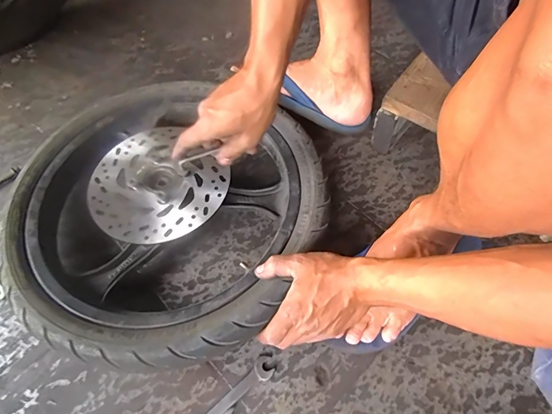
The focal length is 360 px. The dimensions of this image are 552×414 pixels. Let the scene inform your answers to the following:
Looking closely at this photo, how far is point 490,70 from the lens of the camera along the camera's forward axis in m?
0.184

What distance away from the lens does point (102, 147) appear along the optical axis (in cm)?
58.8

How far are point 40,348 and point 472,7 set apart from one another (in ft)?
2.200

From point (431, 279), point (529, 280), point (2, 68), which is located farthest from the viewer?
point (2, 68)

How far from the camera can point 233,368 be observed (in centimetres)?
46.0

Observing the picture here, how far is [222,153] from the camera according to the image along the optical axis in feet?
1.495

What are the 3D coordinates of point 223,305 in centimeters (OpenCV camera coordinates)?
(-6.1, 11.6, 43.2)

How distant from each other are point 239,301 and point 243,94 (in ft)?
0.777

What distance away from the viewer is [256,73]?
39.4cm

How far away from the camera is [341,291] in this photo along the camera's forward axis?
1.313ft

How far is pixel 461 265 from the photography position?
314 mm

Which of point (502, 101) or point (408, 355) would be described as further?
point (408, 355)

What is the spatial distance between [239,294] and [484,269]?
0.866ft

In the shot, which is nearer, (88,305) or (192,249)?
(88,305)

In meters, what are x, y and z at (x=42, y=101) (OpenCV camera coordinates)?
(-0.443, -0.200, 0.713)

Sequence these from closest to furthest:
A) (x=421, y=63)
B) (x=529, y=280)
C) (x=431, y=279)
1. (x=529, y=280)
2. (x=431, y=279)
3. (x=421, y=63)

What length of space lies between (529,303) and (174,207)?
0.390 meters

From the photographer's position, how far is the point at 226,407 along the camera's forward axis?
0.438 meters

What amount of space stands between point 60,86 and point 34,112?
0.240ft

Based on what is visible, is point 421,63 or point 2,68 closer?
point 421,63

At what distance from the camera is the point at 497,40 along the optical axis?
7.36 inches

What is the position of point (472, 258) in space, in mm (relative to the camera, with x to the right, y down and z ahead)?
(173, 45, 312)

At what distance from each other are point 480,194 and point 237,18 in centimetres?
71.8
